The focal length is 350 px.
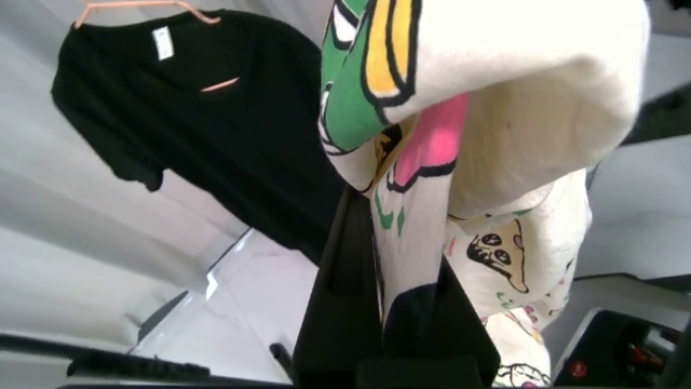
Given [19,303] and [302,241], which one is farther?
[19,303]

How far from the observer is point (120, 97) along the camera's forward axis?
43.9 centimetres

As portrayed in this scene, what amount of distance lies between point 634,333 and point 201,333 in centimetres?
138.5

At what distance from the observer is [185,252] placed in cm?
144.0

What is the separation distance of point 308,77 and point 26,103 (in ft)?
3.007

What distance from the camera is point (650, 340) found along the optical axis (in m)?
0.681

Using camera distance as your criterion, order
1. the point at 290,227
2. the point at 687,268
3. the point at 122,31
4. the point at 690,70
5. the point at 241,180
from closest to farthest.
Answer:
1. the point at 122,31
2. the point at 241,180
3. the point at 290,227
4. the point at 687,268
5. the point at 690,70

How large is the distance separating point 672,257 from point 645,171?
0.907 ft

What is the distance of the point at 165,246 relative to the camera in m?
1.369

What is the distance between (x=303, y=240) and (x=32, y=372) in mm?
1187

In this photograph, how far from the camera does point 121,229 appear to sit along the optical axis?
1232 mm

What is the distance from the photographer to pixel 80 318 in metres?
1.306

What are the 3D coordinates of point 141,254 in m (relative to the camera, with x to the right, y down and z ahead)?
(-0.749, 0.219, 1.289)

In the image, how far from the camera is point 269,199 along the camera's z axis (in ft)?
2.147

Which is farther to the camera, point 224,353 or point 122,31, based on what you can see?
point 224,353

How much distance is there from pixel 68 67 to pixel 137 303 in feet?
4.275

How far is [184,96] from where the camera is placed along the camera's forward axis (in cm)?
44.2

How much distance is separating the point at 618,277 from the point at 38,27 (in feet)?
4.752

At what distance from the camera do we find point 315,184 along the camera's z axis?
0.595 metres

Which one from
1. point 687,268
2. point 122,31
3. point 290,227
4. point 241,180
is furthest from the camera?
point 687,268

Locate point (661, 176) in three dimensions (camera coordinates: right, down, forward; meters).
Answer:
(0.938, -0.056, 1.024)

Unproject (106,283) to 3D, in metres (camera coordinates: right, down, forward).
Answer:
(-0.897, 0.333, 1.308)
